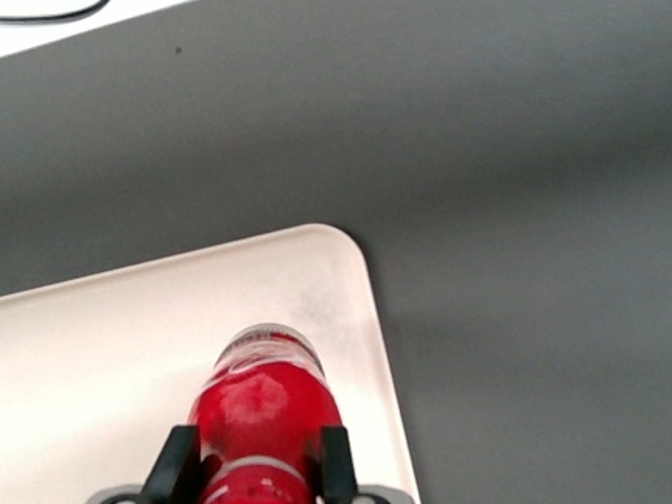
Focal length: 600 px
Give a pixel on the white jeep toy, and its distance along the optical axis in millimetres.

I don't see any white jeep toy in this image.

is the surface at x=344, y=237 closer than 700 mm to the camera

Yes

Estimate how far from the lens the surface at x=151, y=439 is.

Roughly 402 mm

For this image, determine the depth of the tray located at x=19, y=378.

Roughly 403 mm

